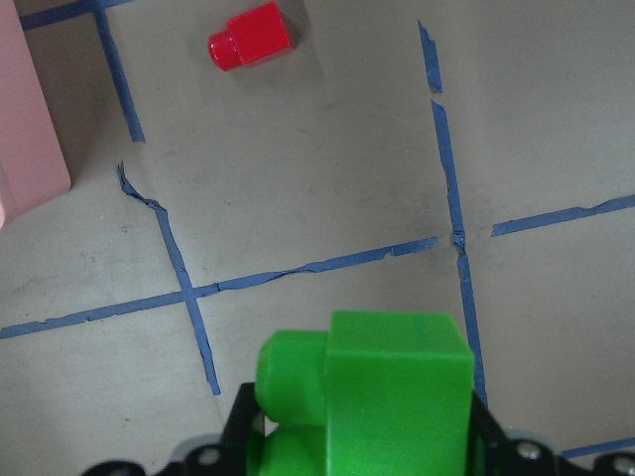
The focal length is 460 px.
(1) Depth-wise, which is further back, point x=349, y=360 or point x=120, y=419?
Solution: Point x=120, y=419.
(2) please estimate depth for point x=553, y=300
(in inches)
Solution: About 15.9in.
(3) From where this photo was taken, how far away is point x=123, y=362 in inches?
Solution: About 16.5in.
